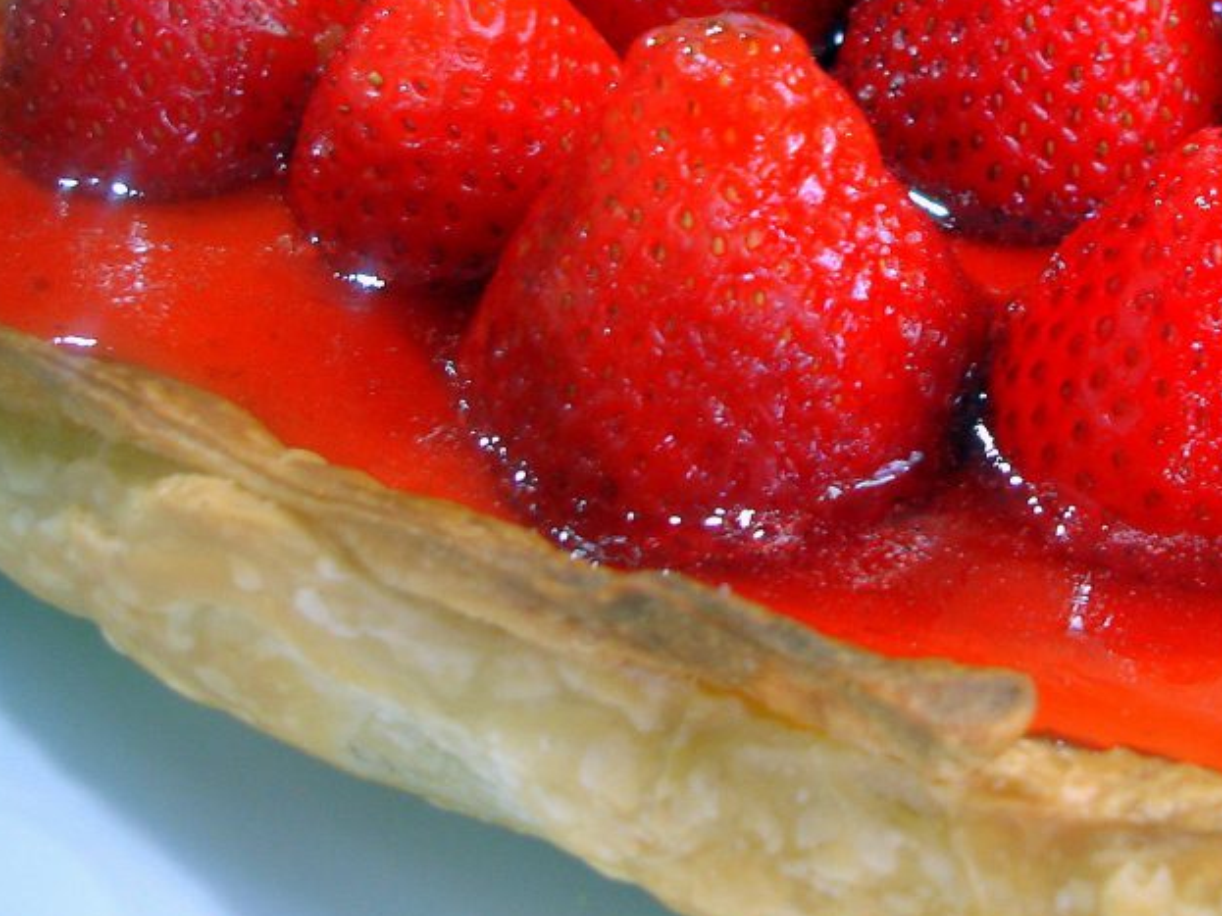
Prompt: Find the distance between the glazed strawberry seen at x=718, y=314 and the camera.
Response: 23 cm

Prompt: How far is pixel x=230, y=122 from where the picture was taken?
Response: 26 cm

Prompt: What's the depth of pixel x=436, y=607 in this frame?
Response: 23 cm

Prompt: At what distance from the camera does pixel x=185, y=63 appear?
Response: 26 cm

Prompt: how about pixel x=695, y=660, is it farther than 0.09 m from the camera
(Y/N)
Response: Y

